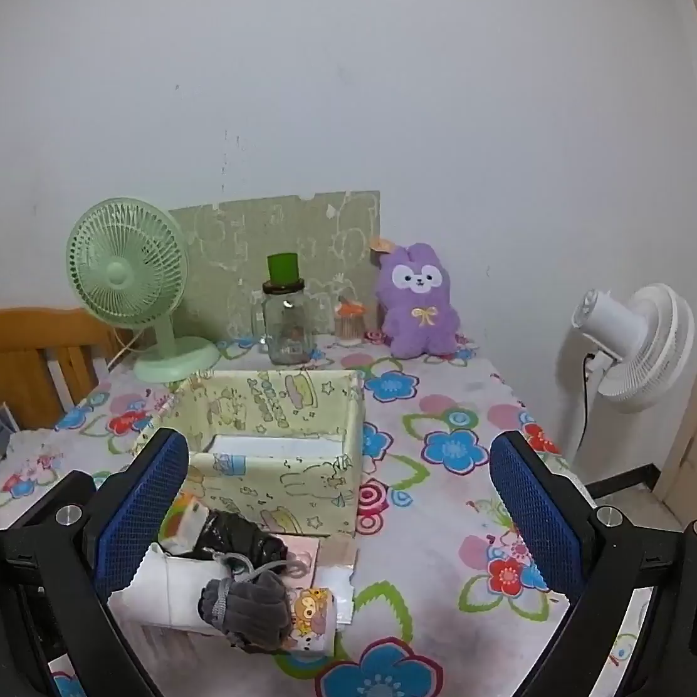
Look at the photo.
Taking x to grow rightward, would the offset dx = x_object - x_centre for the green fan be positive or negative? negative
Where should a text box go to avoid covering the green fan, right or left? right
